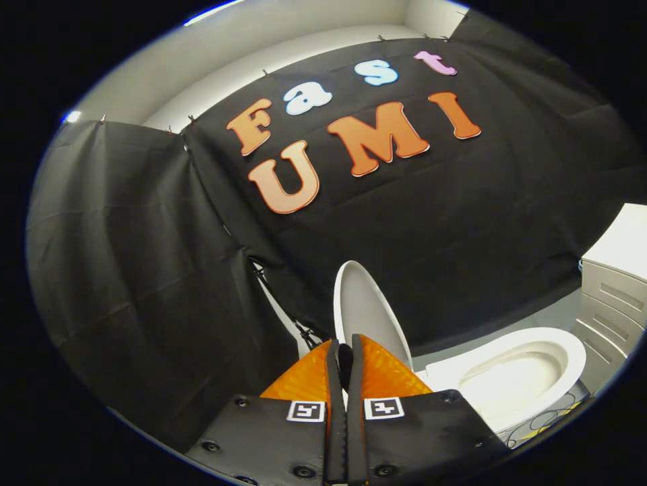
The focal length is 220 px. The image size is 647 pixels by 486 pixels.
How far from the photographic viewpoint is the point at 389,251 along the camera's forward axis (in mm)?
1006

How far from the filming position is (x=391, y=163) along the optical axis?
0.891 metres

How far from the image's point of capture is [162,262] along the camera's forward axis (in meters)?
0.694

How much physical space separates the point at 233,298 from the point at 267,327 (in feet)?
0.888

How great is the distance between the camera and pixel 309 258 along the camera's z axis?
3.725ft

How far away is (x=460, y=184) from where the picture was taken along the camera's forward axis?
2.750 feet

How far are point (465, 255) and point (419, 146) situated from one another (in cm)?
63.5

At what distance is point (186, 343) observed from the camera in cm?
61.3

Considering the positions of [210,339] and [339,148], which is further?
[339,148]

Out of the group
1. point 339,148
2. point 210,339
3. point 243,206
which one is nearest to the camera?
point 210,339

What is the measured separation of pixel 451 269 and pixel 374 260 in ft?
1.296

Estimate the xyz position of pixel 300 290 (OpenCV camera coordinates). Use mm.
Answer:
(-137, 320, 1274)

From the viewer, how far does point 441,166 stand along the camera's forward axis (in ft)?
2.762

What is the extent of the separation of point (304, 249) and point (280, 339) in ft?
1.947

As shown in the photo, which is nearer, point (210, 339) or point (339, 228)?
point (210, 339)

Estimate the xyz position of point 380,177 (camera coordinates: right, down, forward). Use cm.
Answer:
(24.6, -33.8, 91.9)

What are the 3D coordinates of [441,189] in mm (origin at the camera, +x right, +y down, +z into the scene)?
(525, -285, 868)

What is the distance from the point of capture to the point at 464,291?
0.966m

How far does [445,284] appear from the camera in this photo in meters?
0.982

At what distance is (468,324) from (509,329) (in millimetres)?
304

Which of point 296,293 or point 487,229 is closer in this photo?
point 487,229

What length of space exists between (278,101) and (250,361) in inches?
56.94

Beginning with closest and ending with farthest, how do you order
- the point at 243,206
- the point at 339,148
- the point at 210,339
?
the point at 210,339, the point at 339,148, the point at 243,206
